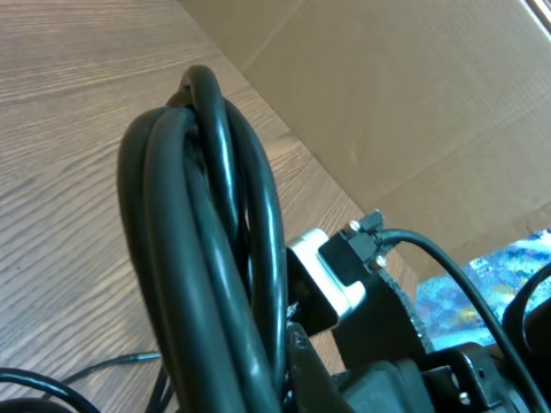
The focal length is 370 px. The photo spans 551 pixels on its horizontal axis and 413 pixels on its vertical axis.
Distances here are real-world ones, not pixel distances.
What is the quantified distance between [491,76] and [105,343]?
646 millimetres

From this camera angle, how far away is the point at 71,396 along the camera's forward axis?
290 mm

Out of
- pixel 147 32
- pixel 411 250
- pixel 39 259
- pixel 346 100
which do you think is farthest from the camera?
pixel 411 250

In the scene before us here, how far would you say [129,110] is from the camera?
1.644ft

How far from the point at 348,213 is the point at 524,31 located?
40.6 cm

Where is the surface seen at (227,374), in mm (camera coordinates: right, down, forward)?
(-6, 22, 49)

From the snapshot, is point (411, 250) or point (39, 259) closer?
point (39, 259)

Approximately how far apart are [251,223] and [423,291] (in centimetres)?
84.2

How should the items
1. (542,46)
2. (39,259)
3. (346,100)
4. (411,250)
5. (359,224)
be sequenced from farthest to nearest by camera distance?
(411,250)
(346,100)
(542,46)
(39,259)
(359,224)

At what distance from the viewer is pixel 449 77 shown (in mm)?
612

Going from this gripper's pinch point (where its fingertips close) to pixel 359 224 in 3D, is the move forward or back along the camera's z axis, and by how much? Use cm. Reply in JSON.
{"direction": "forward", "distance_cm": 7.7}

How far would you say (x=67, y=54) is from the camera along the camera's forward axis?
481mm

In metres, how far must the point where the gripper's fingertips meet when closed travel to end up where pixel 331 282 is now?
0.07

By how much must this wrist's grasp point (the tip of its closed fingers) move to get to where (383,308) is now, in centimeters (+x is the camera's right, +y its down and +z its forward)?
(4.8, 1.0, 6.6)

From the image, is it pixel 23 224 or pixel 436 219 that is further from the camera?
pixel 436 219

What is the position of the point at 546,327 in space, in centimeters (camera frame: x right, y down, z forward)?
(11.5, 5.1, 15.6)

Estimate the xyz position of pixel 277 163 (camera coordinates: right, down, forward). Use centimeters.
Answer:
(0.3, -7.7, 67.4)

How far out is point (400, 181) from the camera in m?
0.73

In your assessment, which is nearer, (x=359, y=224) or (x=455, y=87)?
(x=359, y=224)

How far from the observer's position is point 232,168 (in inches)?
3.10

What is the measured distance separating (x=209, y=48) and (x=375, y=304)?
2.271ft

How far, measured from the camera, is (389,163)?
28.30 inches

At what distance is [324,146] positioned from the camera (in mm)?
759

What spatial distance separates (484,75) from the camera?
59.0cm

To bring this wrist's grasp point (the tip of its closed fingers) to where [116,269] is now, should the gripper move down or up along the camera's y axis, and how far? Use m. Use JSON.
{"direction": "down", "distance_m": 0.029}

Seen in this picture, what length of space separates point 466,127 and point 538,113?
104 mm
